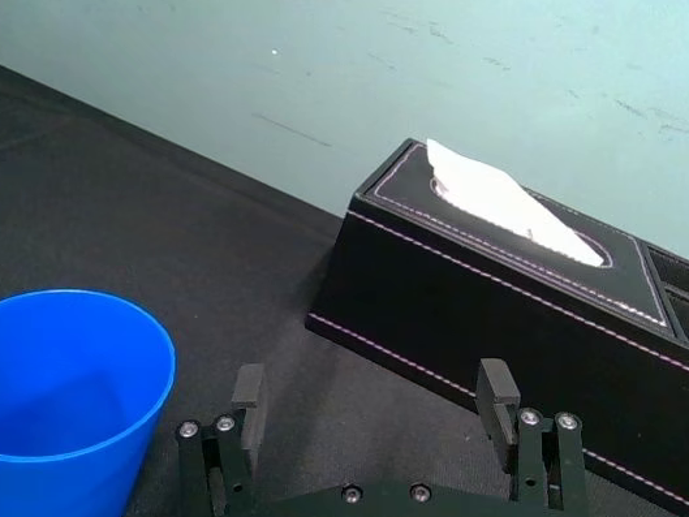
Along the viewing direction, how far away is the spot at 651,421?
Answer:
0.264 m
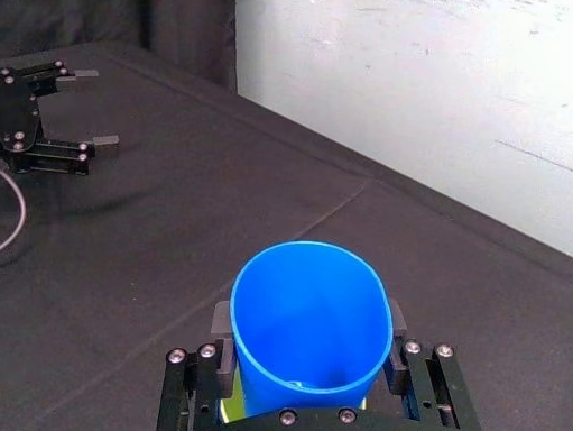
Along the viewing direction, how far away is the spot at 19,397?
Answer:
0.266 m
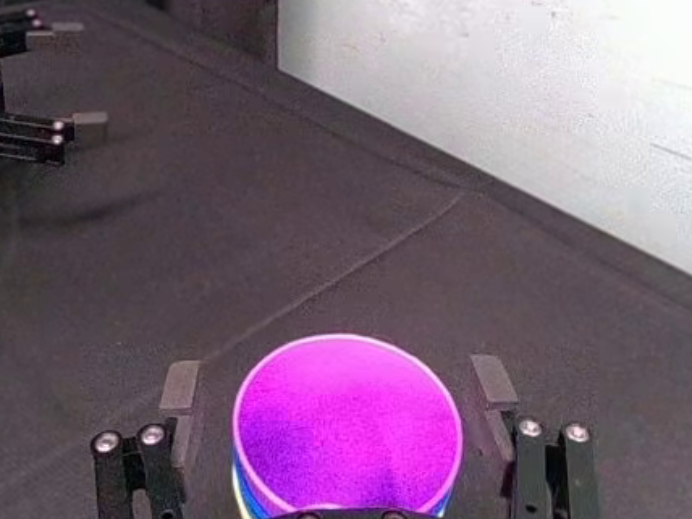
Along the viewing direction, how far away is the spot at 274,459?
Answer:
0.219 m
